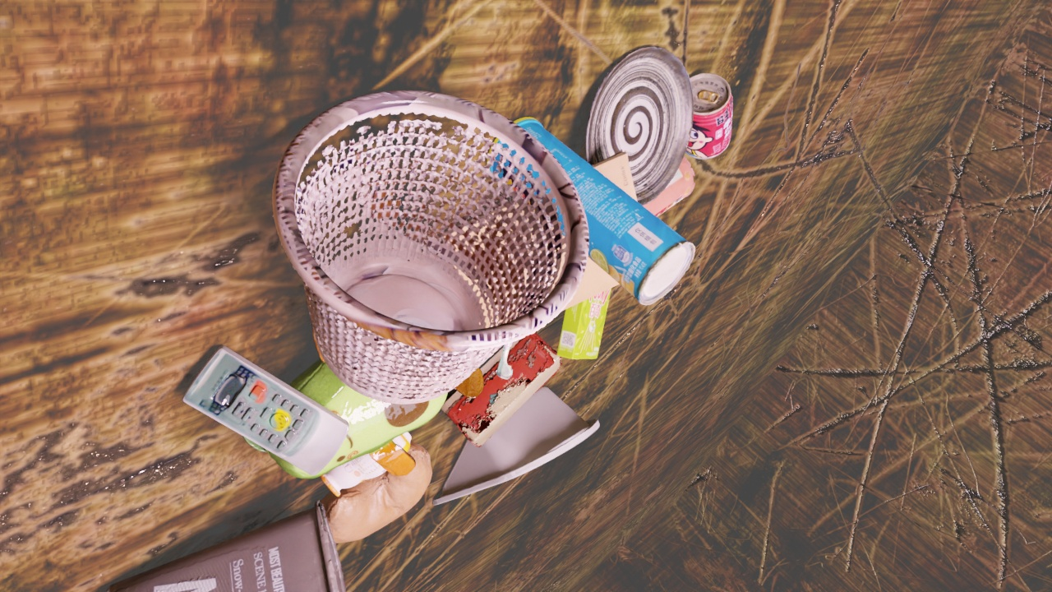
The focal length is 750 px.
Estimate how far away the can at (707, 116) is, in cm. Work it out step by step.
Edges: (712, 73), (708, 159)
Actual size across the line of sight ~ 10.6 cm
Size in pixels = sqrt((712 - 708)**2 + (159 - 73)**2) = 86 px
Depth = focal length * actual size / size in pixels = 750 * 10.6 / 86 = 92.4 cm
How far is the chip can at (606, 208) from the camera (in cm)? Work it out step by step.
Edges: (516, 123), (690, 262)
Actual size across the line of sight ~ 20.8 cm
Size in pixels = sqrt((690 - 516)**2 + (262 - 123)**2) = 223 px
Depth = focal length * actual size / size in pixels = 750 * 20.8 / 223 = 70.0 cm
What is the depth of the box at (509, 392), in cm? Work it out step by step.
Edges: (457, 427), (545, 341)
Actual size across the line of sight ~ 16.8 cm
Size in pixels = sqrt((545 - 457)**2 + (427 - 341)**2) = 123 px
Depth = focal length * actual size / size in pixels = 750 * 16.8 / 123 = 102.4 cm
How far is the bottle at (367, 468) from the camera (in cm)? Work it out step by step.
Edges: (323, 482), (411, 437)
Actual size across the line of sight ~ 11.7 cm
Size in pixels = sqrt((411 - 323)**2 + (482 - 437)**2) = 99 px
Depth = focal length * actual size / size in pixels = 750 * 11.7 / 99 = 88.6 cm
